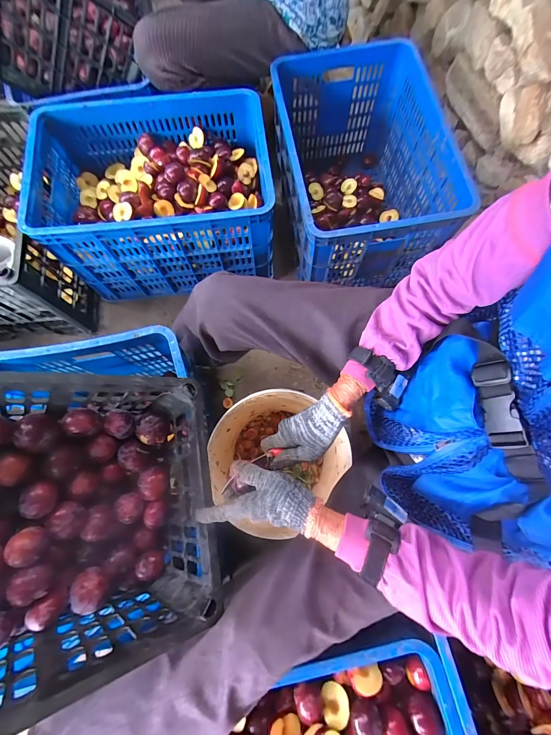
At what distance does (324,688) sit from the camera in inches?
17.78

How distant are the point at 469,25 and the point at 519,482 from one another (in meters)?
1.136

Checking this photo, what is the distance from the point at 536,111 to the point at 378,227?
51.9 centimetres

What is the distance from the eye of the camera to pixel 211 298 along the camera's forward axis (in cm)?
43.3

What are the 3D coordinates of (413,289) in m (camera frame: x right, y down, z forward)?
(0.171, -0.097, 0.369)

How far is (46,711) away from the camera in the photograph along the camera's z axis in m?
0.278

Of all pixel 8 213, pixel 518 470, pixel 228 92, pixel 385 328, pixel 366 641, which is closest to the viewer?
pixel 518 470

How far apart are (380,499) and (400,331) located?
0.712 ft

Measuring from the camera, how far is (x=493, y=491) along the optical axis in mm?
333

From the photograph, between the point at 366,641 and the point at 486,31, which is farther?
the point at 486,31

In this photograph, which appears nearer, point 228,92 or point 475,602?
point 475,602

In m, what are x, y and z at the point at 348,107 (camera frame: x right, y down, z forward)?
(0.215, -0.770, 0.879)

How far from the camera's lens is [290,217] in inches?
35.27

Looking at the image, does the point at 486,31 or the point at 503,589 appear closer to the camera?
the point at 503,589

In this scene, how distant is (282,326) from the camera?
450 millimetres

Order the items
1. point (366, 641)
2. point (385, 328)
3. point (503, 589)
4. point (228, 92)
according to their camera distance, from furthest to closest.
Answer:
point (228, 92) > point (366, 641) > point (385, 328) > point (503, 589)

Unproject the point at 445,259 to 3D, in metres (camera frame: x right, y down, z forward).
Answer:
(0.187, -0.119, 0.328)

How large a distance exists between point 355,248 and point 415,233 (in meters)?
0.131

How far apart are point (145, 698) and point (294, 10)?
134.4 centimetres

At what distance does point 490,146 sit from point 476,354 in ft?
2.840

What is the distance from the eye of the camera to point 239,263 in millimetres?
812

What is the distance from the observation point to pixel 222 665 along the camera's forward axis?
1.152 feet

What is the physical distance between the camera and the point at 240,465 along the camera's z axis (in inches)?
15.06
